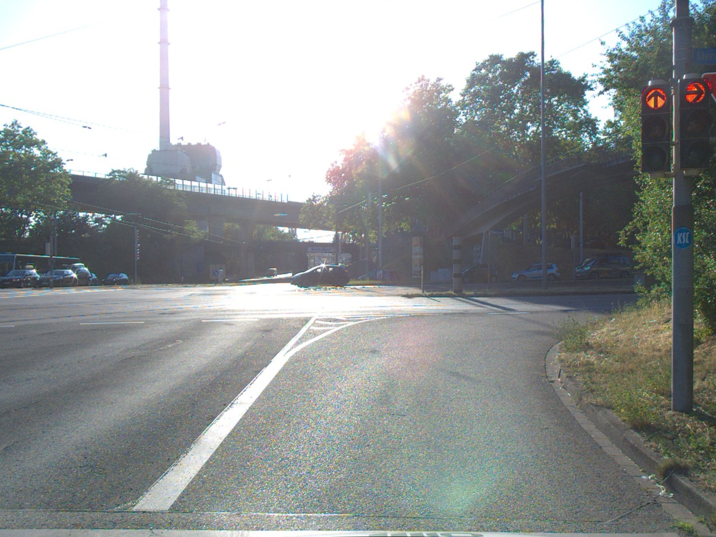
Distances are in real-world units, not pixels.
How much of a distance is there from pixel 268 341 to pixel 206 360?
271 cm

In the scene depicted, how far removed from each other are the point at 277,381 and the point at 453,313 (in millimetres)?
12956

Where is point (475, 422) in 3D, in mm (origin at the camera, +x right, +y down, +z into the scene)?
(1156, 1444, 7069)

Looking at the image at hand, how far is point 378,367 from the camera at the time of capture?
421 inches

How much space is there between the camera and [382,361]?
37.1 ft

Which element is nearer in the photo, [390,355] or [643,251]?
[390,355]

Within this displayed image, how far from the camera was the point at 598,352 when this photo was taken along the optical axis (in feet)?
35.7

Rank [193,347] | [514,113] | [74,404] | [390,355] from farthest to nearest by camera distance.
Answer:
[514,113]
[193,347]
[390,355]
[74,404]

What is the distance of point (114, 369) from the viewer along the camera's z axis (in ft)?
34.9

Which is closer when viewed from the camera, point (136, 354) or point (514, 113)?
point (136, 354)

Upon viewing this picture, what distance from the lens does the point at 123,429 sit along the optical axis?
681 centimetres

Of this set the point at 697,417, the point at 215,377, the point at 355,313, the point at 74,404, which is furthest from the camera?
the point at 355,313

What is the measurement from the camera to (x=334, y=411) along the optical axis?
7496 millimetres

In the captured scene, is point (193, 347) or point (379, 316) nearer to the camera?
point (193, 347)

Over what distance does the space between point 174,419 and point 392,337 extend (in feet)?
27.2

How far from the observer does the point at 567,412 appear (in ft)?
24.8

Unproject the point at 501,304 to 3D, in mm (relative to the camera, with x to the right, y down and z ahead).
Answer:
(5169, 1257, 25795)

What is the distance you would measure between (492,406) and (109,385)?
4.82m

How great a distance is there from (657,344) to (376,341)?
17.9ft

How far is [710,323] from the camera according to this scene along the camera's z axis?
10.7 meters

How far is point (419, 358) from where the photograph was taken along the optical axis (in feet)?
38.1

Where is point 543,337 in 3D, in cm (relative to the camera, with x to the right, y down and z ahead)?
(397, 140, 1531)

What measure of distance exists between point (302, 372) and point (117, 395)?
2587 millimetres
